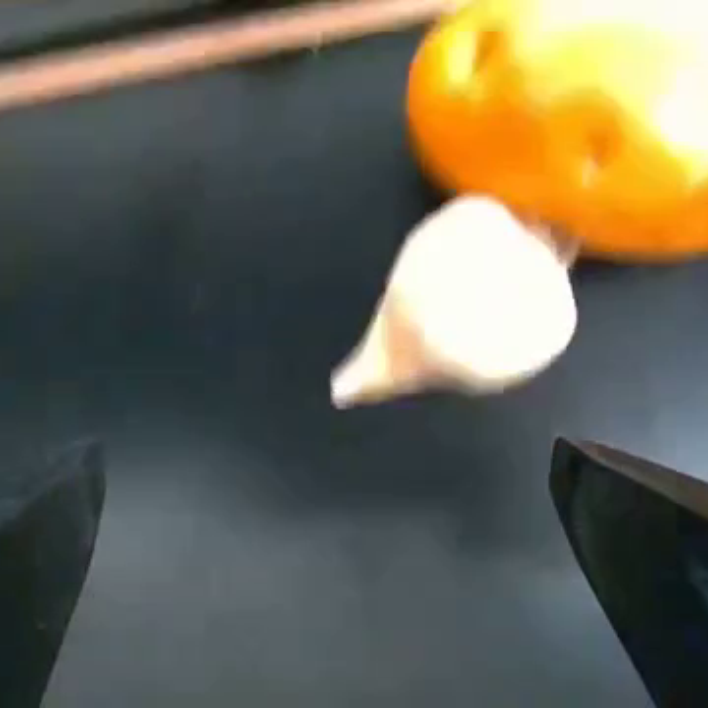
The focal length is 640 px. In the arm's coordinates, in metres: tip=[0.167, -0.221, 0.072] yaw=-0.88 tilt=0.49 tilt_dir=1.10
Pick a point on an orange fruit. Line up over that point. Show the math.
Orange fruit: at (632, 109)
Going straight down, the gripper lands at: (371, 442)
Gap right in the picture ≈ 0.058 m
Gap up in the picture ≈ 0.072 m
Picture right, in the arm's axes = (cos(yaw), sin(yaw)) = (cos(-0.88), sin(-0.88)) = (0.637, -0.771)
Picture up, in the arm's axes = (-sin(yaw), cos(yaw)) = (0.771, 0.637)
Move = gap right × picture right + gap up × picture up = 0.058 × (0.637, -0.771) + 0.072 × (0.771, 0.637) = (0.092, 0.001) m
Goal = tip + move = (0.167, -0.221) + (0.092, 0.001) = (0.259, -0.220) m
Distance to move = √(0.092² + 0.001²) = 0.092 m
Lined up before the move (within 0.02 m)? 0.092 ≥ 0.02, so no
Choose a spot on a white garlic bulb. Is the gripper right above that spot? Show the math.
White garlic bulb: at (465, 305)
Going straight down, the gripper lands at: (371, 442)
Gap right in the picture ≈ 0.024 m
Gap up in the picture ≈ 0.034 m
Picture right, in the arm's axes = (cos(yaw), sin(yaw)) = (cos(-0.88), sin(-0.88)) = (0.637, -0.771)
Picture up, in the arm's axes = (-sin(yaw), cos(yaw)) = (0.771, 0.637)
Move = gap right × picture right + gap up × picture up = 0.024 × (0.637, -0.771) + 0.034 × (0.771, 0.637) = (0.042, 0.003) m
Goal = tip + move = (0.167, -0.221) + (0.042, 0.003) = (0.209, -0.218) m
Distance to move = √(0.042² + 0.003²) = 0.042 m
Lined up (within 0.02 m)? 0.042 ≥ 0.02, so no
